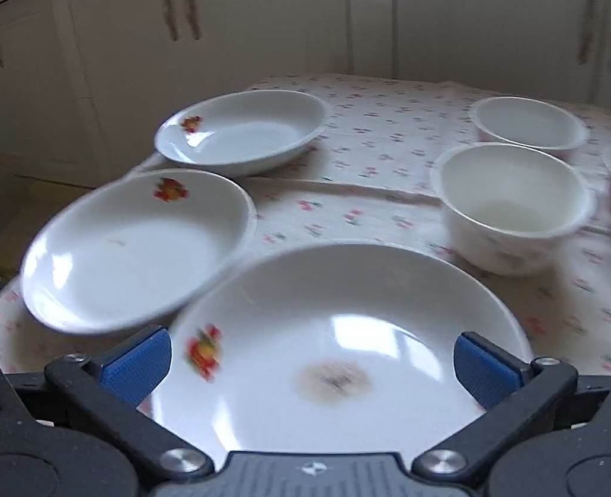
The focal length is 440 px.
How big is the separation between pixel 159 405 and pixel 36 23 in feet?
4.24

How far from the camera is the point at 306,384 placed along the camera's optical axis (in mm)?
228

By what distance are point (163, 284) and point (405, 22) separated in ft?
2.14

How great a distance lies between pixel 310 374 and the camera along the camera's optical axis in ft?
0.76

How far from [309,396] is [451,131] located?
0.34 meters

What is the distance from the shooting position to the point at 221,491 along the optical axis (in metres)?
0.05

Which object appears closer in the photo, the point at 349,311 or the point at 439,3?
the point at 349,311

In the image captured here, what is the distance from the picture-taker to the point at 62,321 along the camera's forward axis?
0.845 ft

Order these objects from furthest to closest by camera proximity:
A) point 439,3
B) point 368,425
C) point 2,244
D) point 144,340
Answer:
point 2,244 → point 439,3 → point 368,425 → point 144,340

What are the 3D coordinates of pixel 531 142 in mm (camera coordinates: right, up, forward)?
(224, 104, 387)

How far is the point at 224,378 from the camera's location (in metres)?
0.23

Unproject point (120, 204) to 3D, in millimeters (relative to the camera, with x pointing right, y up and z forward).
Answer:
(-163, 37, 362)

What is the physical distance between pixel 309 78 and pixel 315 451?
0.54 meters

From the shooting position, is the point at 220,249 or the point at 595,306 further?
the point at 220,249

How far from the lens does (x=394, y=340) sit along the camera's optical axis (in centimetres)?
24.0

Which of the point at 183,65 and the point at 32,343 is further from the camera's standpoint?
the point at 183,65

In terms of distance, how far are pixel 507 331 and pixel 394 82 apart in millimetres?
467

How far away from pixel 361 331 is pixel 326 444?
0.236 feet

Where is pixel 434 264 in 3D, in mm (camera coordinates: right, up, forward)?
(75, -10, 247)

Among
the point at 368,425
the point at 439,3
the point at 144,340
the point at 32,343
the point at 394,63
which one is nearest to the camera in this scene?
the point at 144,340

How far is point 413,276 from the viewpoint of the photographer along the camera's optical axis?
25.2 centimetres

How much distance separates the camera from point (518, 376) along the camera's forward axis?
0.300 feet

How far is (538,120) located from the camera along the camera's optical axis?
0.38 metres
